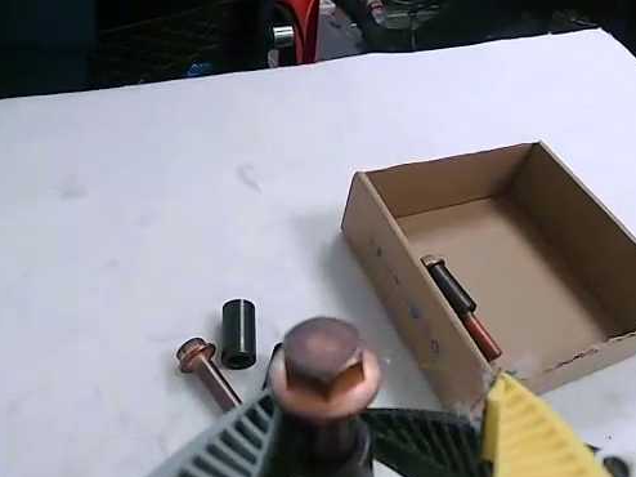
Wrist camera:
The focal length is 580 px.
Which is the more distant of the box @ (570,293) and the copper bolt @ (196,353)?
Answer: Probably the box.
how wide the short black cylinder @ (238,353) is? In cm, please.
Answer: Looks like 1.9 cm.
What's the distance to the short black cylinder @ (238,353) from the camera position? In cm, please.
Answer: Maybe 33.8 cm.
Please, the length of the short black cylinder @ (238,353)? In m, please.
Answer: That's around 0.043 m.
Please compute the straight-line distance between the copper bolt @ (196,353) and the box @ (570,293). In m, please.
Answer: approx 0.285 m
